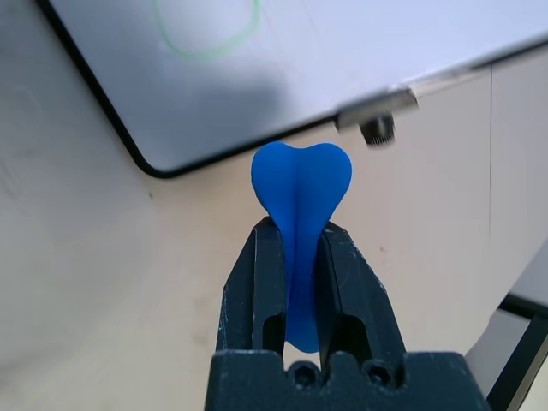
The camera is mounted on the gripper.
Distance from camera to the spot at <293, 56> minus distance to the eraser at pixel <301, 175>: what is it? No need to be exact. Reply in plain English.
The extra depth of the spot at <293, 56> over the eraser at pixel <301, 175> is 22 mm.
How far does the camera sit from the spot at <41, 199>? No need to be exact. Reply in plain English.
The spot at <41, 199> sits 135 mm from the camera.
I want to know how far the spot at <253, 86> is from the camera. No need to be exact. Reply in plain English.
As far as I can tell, the spot at <253, 86> is 137 mm from the camera.
